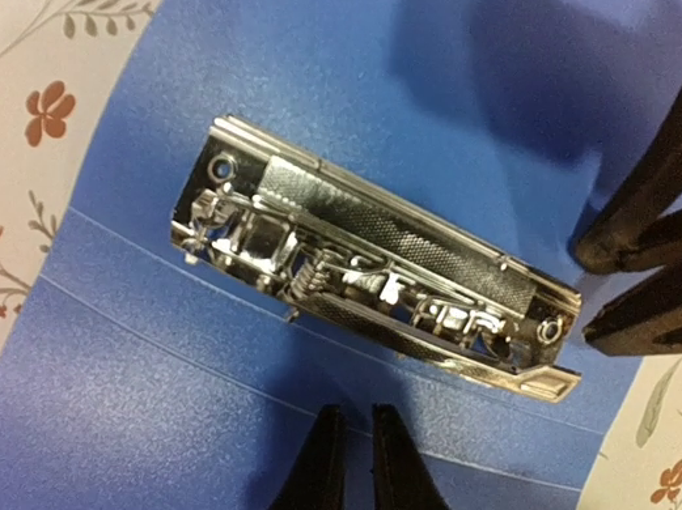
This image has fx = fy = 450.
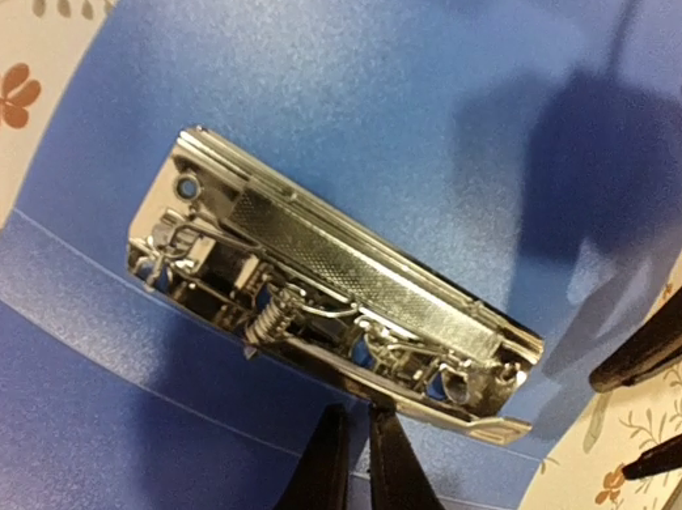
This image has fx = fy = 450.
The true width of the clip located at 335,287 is 3.1 centimetres.
